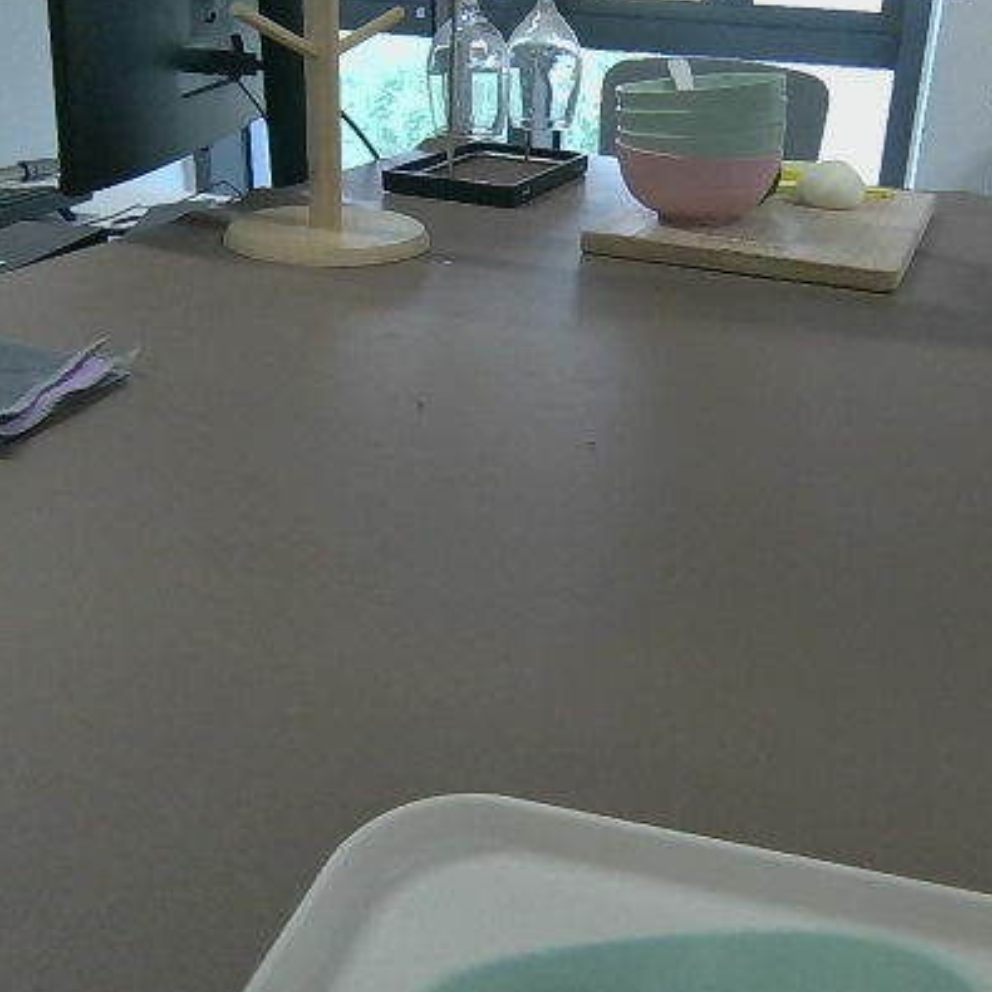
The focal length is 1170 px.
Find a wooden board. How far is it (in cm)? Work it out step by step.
Location: (860, 247)
Edge pixels: (583, 241), (917, 241)
Size in the image = 917 - 583 = 334 px
Real size ≈ 25.9 cm
Depth = focal length · real size / size in the image = 1170 · 25.9 / 334 = 90.7 cm
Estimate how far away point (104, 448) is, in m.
0.50
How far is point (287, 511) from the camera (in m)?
0.46
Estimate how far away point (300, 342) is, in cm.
64.5
